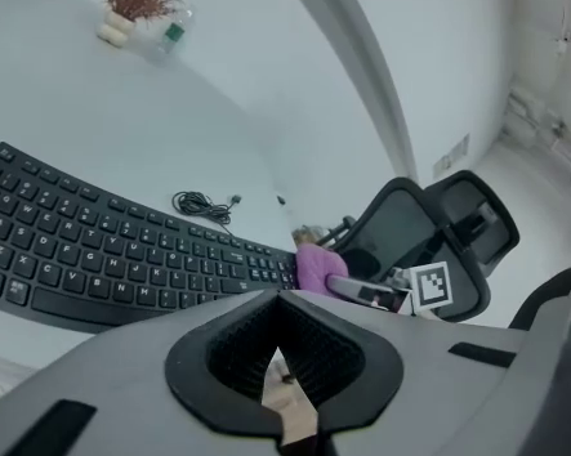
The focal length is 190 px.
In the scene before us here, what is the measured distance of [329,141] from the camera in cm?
121.2

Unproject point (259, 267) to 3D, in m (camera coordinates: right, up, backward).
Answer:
(-0.036, -0.056, -0.273)

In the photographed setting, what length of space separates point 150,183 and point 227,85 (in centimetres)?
81.5

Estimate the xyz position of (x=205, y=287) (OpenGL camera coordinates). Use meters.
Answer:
(-0.080, -0.063, -0.189)

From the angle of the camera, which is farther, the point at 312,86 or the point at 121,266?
the point at 312,86

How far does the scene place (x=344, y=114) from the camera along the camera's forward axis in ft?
3.512

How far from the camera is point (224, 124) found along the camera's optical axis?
542mm

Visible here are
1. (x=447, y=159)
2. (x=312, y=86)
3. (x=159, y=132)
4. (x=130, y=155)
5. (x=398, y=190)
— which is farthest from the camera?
(x=447, y=159)

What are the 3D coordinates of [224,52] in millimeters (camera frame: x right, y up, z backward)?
(-256, 752, -610)

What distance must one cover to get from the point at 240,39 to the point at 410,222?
98.2 centimetres

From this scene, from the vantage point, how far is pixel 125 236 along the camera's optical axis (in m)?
0.142

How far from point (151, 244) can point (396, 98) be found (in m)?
1.365

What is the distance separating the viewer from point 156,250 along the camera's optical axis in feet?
0.531

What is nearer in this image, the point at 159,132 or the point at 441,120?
the point at 159,132

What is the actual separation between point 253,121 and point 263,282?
0.945 metres

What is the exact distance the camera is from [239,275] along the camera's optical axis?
0.232m

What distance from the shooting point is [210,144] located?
0.394 meters

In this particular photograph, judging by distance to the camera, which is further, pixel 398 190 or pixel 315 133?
pixel 315 133

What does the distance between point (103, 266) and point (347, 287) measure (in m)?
0.305

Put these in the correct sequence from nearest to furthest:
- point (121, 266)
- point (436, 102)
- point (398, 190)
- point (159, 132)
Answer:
1. point (121, 266)
2. point (159, 132)
3. point (398, 190)
4. point (436, 102)

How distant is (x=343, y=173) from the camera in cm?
152.1

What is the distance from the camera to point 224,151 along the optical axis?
1.423 ft

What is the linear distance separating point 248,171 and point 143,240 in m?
0.354
